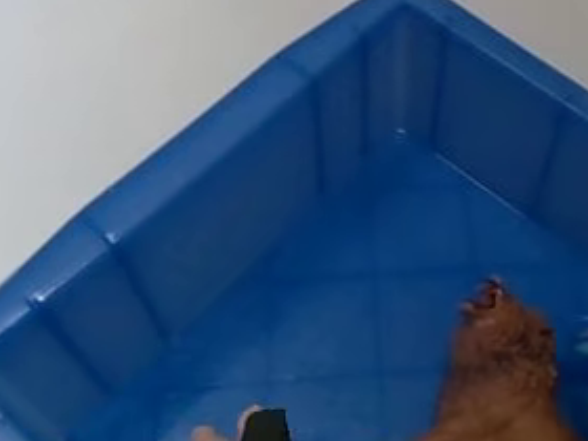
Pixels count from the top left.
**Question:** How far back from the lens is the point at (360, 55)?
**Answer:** 25.5 cm

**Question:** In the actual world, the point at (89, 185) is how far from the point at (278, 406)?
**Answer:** 11.3 cm

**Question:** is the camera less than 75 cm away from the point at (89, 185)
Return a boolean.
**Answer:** true

